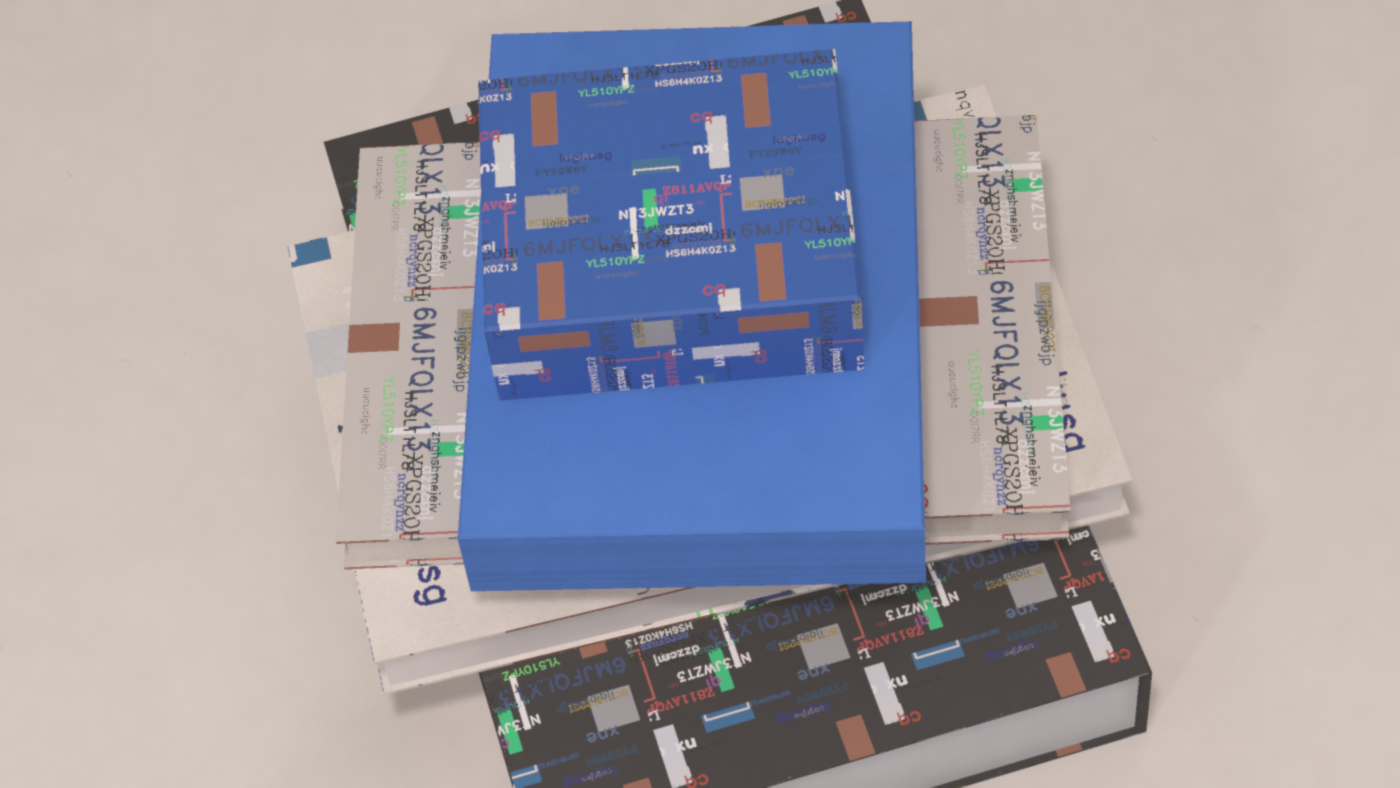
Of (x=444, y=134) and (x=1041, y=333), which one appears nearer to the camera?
(x=1041, y=333)

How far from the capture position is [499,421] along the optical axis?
0.769 metres

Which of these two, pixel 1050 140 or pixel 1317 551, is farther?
pixel 1050 140

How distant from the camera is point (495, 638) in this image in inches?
30.99

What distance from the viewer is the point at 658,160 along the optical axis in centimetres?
77.1

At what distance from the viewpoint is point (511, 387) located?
767 mm

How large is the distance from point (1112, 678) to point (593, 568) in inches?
5.07

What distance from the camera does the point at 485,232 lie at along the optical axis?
2.501ft

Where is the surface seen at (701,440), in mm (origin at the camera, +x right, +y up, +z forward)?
(0, -11, 762)

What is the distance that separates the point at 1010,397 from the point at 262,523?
20.6 centimetres

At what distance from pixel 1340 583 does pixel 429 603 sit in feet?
0.763

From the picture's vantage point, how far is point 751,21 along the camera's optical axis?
0.946m

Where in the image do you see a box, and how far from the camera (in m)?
(667,226), 0.760 m

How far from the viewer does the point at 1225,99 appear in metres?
0.918

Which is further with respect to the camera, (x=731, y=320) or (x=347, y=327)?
(x=347, y=327)

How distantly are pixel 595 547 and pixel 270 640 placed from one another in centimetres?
12.6

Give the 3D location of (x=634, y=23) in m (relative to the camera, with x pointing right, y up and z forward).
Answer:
(-0.019, 0.108, 0.948)

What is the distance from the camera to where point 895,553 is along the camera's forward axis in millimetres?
755
